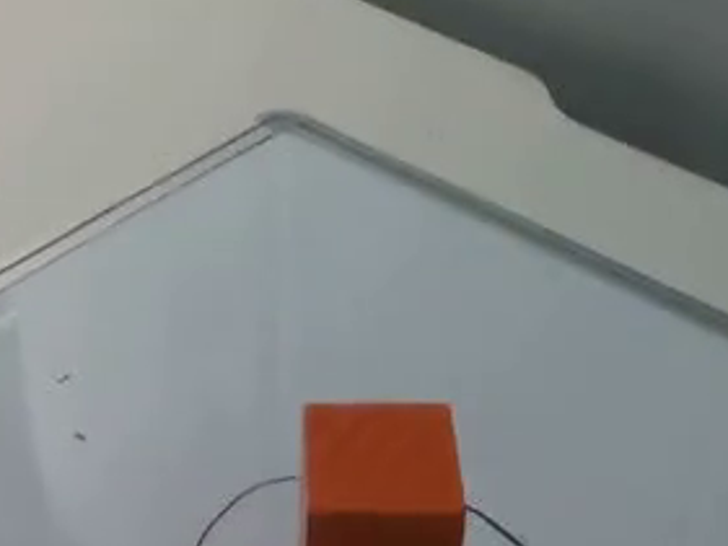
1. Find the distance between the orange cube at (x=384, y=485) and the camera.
about 19.0 inches
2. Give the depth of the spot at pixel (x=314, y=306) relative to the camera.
about 28.0 inches
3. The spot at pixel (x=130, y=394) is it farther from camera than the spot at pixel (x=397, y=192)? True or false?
false
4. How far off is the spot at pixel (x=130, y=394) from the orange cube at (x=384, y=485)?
about 8.0 inches
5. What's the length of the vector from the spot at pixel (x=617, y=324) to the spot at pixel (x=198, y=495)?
about 8.5 inches
